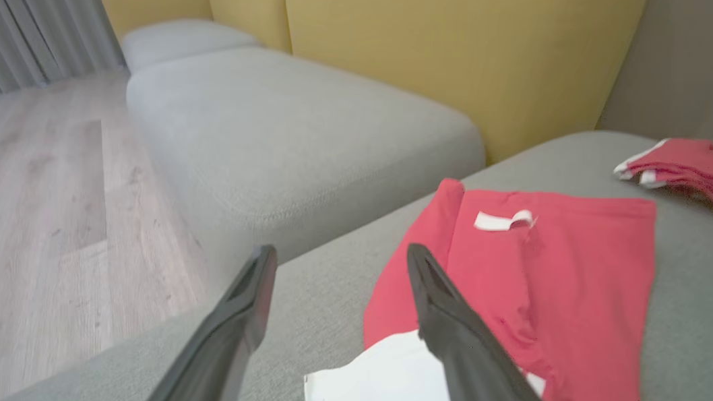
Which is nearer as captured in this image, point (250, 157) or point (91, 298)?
point (250, 157)

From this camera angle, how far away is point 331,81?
82.9 centimetres

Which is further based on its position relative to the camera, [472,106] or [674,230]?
[472,106]

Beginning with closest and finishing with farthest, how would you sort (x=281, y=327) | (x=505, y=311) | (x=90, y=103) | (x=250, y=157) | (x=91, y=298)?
(x=505, y=311) → (x=281, y=327) → (x=250, y=157) → (x=91, y=298) → (x=90, y=103)

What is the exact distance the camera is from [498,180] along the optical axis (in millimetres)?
454

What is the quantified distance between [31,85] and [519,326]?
11.993ft

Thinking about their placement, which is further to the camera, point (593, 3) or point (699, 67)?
point (699, 67)

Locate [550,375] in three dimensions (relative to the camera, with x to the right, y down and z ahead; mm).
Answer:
(114, 103, 189)

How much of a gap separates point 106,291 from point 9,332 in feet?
0.717

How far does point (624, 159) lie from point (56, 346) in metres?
1.102

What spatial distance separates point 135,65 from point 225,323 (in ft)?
5.659

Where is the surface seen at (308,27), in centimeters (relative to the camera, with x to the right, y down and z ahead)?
(-17.8, -63.6, 124.5)

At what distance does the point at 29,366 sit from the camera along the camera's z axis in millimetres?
592

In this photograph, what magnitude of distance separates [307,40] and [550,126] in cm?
94.2

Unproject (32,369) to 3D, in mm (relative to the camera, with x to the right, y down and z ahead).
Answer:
(-668, 347, 587)

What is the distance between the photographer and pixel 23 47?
2.346 m

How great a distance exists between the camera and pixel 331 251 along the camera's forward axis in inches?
14.10

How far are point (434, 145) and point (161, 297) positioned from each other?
700mm

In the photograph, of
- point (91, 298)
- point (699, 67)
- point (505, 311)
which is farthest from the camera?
point (91, 298)

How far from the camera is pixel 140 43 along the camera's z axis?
1.566 metres

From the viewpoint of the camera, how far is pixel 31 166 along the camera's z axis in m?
1.326

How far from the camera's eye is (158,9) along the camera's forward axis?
2.085m

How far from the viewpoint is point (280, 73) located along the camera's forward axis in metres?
0.899
